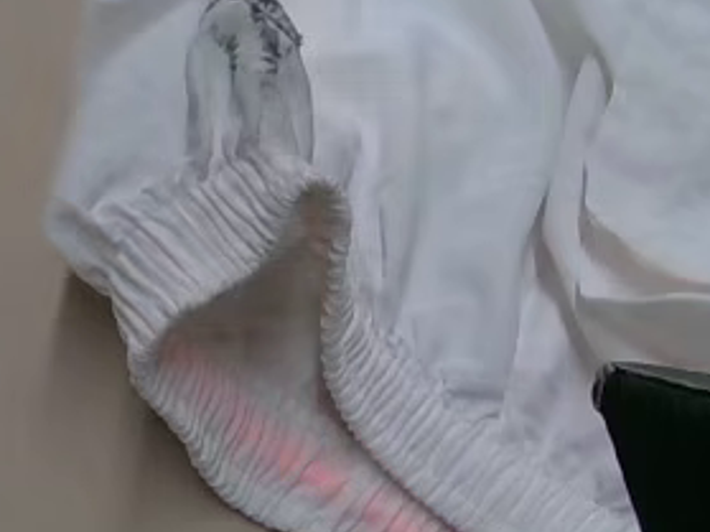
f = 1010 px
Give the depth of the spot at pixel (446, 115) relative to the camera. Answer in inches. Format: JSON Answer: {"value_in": 11.4}
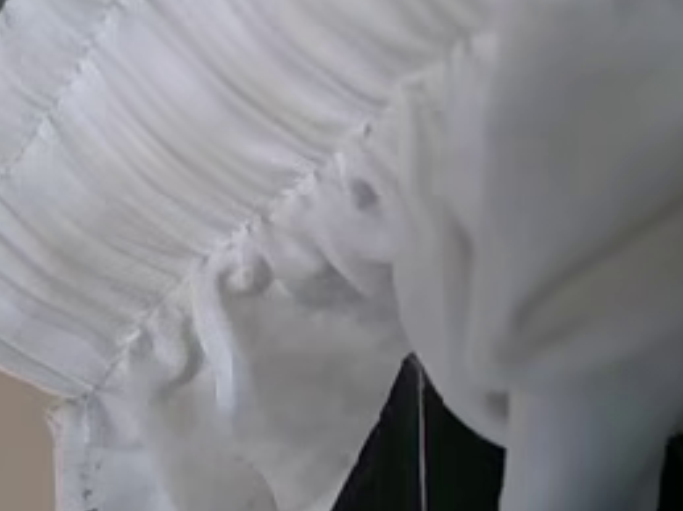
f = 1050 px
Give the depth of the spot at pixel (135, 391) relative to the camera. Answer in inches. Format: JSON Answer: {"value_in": 4.5}
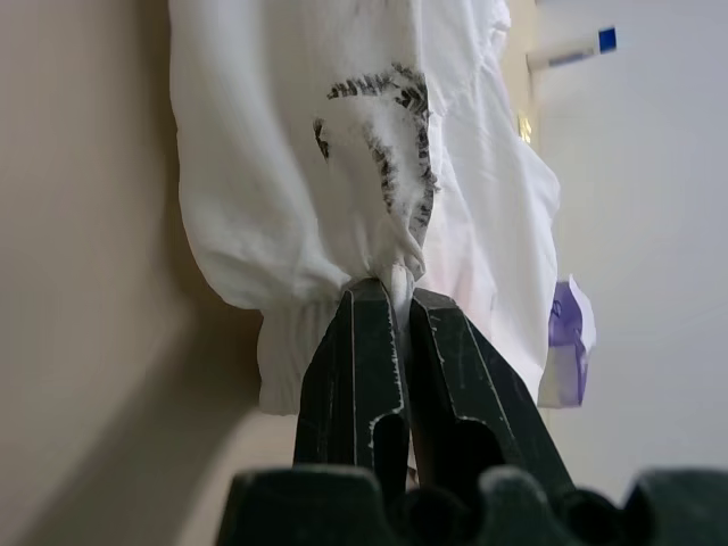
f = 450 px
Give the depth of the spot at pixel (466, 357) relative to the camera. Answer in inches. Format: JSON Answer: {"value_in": 2.7}
